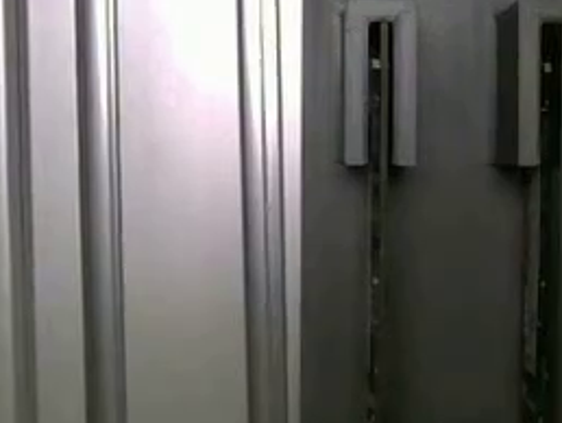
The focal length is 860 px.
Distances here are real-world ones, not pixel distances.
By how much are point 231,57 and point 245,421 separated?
0.290 ft

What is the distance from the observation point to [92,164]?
0.212 m

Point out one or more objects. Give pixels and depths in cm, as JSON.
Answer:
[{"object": "ram", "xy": [377, 240], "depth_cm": 19.4}]

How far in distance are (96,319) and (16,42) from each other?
7.1 cm

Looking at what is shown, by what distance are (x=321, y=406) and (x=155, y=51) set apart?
0.093 meters

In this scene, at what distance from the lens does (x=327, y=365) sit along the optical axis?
0.204 meters

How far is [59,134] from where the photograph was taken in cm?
21.0

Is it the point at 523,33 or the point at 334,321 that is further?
the point at 334,321

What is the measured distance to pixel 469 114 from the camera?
0.198 metres

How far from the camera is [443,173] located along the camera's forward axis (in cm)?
19.9

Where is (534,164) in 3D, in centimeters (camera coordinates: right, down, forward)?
(5.3, -1.0, 17.8)

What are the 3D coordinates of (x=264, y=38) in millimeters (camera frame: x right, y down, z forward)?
(-4, -42, 207)

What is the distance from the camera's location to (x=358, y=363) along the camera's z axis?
203 millimetres

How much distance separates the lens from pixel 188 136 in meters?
0.209

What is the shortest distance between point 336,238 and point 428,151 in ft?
0.097

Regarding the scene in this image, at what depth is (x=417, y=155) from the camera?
199 millimetres

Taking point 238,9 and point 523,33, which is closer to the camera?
point 523,33
